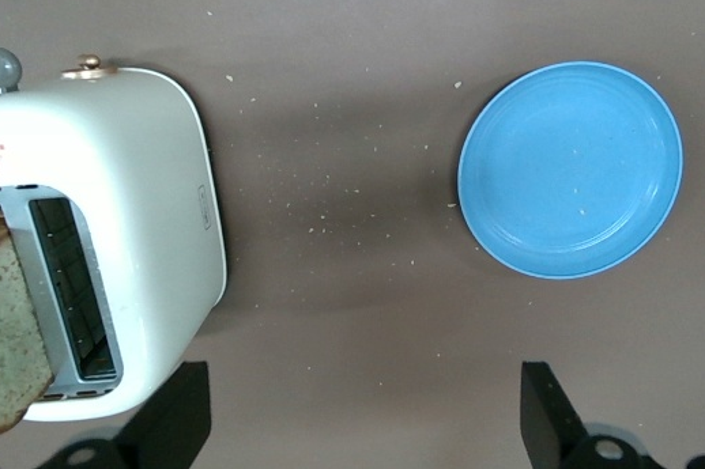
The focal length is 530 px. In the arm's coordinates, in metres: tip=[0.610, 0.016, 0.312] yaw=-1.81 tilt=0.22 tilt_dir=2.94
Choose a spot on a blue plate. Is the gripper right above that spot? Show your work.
Blue plate: at (573, 157)
Spot straight below the gripper: (384, 133)
Gap right in the image ≈ 0.171 m
Gap up in the image ≈ -0.025 m
Image right, in the arm's axes = (cos(yaw), sin(yaw)) = (cos(-1.81), sin(-1.81)) = (-0.237, -0.972)
Image up, in the arm's axes = (-sin(yaw), cos(yaw)) = (0.972, -0.237)
Move = gap right × image right + gap up × image up = 0.171 × (-0.237, -0.972) + (-0.025) × (0.972, -0.237) = (-0.065, -0.160) m
Goal = tip + move = (0.610, 0.016) + (-0.065, -0.160) = (0.545, -0.144) m
Distance to move = √((-0.065)² + (-0.160)²) = 0.173 m
Lined up (within 0.02 m)? 0.173 ≥ 0.02, so no
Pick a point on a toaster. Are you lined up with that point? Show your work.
Toaster: at (89, 159)
Spot straight below the gripper: (384, 133)
Gap right in the image ≈ -0.172 m
Gap up in the image ≈ 0.026 m, ignoring height (the point only appears below the landing spot because of the viewpoint)
Image right, in the arm's axes = (cos(yaw), sin(yaw)) = (cos(-1.81), sin(-1.81)) = (-0.237, -0.972)
Image up, in the arm's axes = (-sin(yaw), cos(yaw)) = (0.972, -0.237)
Move = gap right × image right + gap up × image up = -0.172 × (-0.237, -0.972) + 0.026 × (0.972, -0.237) = (0.066, 0.161) m
Goal = tip + move = (0.610, 0.016) + (0.066, 0.161) = (0.676, 0.177) m
Distance to move = √(0.066² + 0.161²) = 0.174 m
Lined up (within 0.02 m)? 0.174 ≥ 0.02, so no
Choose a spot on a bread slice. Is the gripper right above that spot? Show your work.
Bread slice: at (7, 374)
Spot straight below the gripper: (384, 133)
Gap right in the image ≈ -0.220 m
Gap up in the image ≈ -0.093 m
Image right, in the arm's axes = (cos(yaw), sin(yaw)) = (cos(-1.81), sin(-1.81)) = (-0.237, -0.972)
Image up, in the arm's axes = (-sin(yaw), cos(yaw)) = (0.972, -0.237)
Move = gap right × image right + gap up × image up = -0.220 × (-0.237, -0.972) + (-0.093) × (0.972, -0.237) = (-0.038, 0.236) m
Goal = tip + move = (0.610, 0.016) + (-0.038, 0.236) = (0.572, 0.252) m
Distance to move = √((-0.038)² + 0.236²) = 0.239 m
Lined up (within 0.02 m)? 0.239 ≥ 0.02, so no
